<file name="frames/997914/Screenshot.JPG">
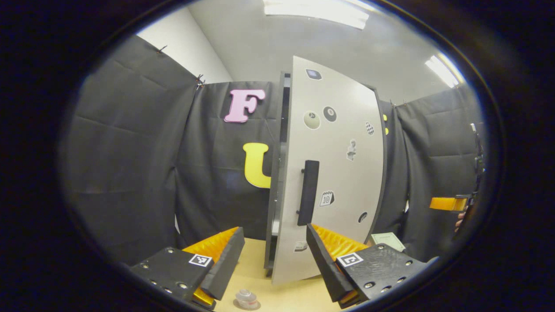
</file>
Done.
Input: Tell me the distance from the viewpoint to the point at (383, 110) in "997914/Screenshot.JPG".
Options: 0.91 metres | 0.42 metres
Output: 0.42 metres
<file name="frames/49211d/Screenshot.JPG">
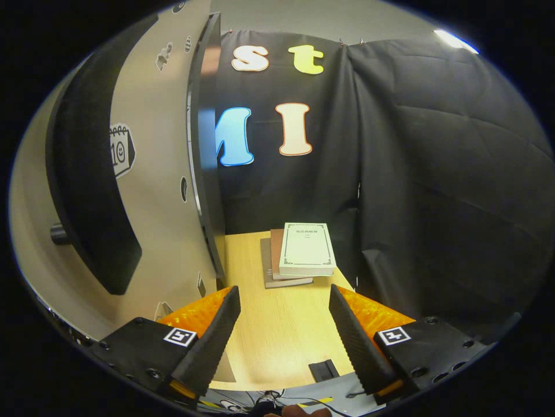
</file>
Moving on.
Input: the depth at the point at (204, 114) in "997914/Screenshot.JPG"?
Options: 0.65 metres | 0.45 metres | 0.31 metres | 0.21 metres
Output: 0.45 metres
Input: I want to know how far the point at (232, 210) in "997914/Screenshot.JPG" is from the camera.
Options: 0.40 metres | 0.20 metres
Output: 0.40 metres
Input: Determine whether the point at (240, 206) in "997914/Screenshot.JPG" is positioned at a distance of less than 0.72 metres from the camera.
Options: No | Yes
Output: Yes
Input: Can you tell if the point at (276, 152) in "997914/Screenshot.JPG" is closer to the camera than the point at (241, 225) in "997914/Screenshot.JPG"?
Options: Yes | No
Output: Yes
